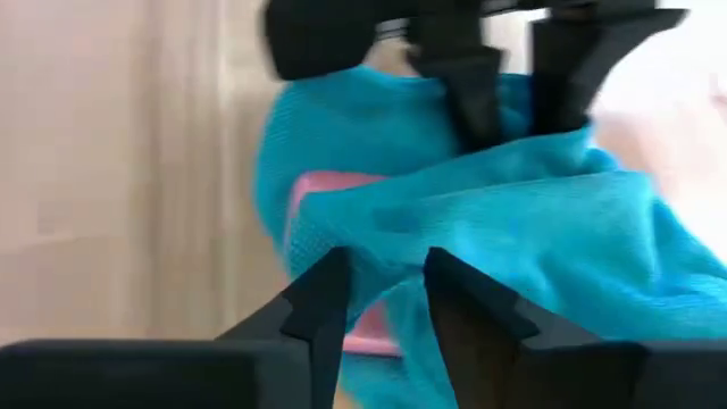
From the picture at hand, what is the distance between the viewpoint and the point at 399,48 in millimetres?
205

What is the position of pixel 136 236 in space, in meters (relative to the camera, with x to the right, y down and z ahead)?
(-0.097, 0.013, 0.157)

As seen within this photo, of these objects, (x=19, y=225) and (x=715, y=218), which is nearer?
(x=19, y=225)

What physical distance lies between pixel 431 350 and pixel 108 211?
0.146 meters

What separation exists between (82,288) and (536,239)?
0.181 meters

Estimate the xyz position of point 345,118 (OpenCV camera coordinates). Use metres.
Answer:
(-0.007, -0.038, 0.162)

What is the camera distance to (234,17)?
0.200 meters

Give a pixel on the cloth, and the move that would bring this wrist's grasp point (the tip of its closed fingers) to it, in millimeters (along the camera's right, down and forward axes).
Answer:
[387, 267], offset (-3, 1, 5)

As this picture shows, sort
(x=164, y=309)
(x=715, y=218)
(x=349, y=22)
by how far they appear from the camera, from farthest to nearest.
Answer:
(x=715, y=218) → (x=164, y=309) → (x=349, y=22)

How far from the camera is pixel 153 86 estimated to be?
0.595 feet

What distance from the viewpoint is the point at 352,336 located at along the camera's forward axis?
0.425 ft

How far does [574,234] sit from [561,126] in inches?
1.84

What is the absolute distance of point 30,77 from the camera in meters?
0.176

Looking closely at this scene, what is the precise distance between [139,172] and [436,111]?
138 mm

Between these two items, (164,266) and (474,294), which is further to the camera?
(164,266)

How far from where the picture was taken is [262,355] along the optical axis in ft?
0.120

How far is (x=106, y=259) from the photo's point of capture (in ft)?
0.502

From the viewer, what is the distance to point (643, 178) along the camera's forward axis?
147mm
